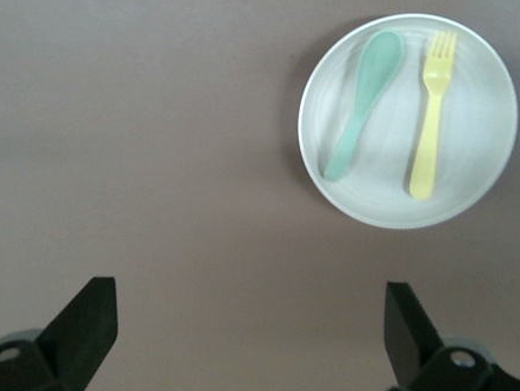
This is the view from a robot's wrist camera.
To drag the plate located at column 479, row 111 away from the centre of the photo, which way should it be pulled, left or right?
Answer:
right
If you stood beside the camera facing the same way as the lens, which side is the plate located at column 479, row 111 on, left or right?
Answer:
right
